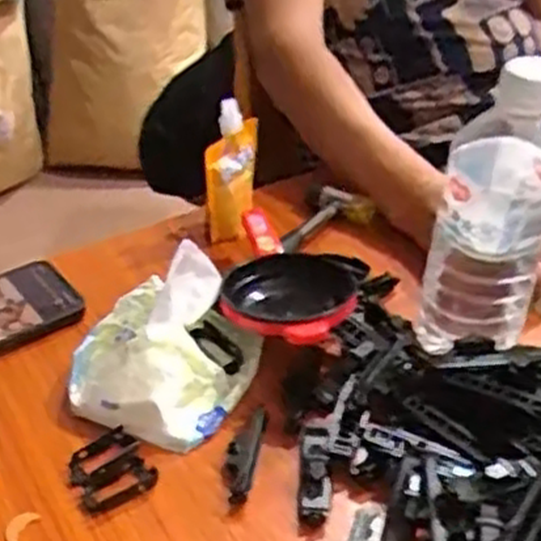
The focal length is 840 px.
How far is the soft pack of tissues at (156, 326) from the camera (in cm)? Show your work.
Edge pixels: (215, 265), (77, 417)
Actual size: about 13.9 cm
Size in the image = sqrt((215 - 77)^2 + (417 - 265)^2) = 205 px
Depth = focal length * actual size / size in the image = 840 * 13.9 / 205 = 57.0 cm
